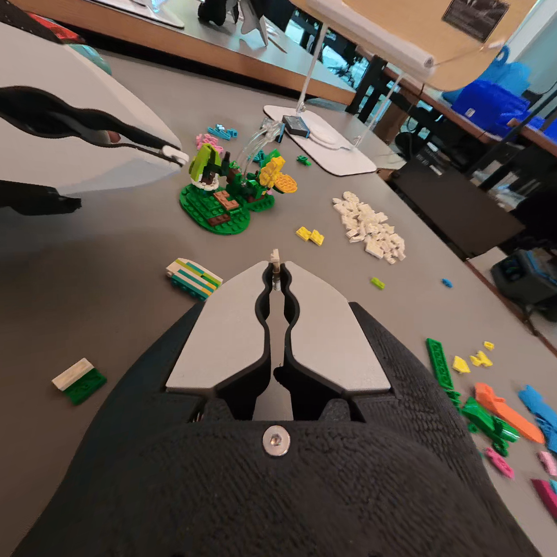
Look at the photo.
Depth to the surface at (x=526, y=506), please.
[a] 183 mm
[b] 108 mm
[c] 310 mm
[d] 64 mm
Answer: [a]
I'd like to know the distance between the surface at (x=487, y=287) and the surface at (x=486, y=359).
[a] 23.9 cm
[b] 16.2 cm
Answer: [b]
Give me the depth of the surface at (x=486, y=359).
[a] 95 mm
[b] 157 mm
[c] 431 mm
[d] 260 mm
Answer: [d]
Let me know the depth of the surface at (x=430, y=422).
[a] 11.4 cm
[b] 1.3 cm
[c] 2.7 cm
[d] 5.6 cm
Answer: [d]
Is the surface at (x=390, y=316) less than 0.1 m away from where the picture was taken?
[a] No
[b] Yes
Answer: [a]
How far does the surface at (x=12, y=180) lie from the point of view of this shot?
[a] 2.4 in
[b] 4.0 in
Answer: [b]
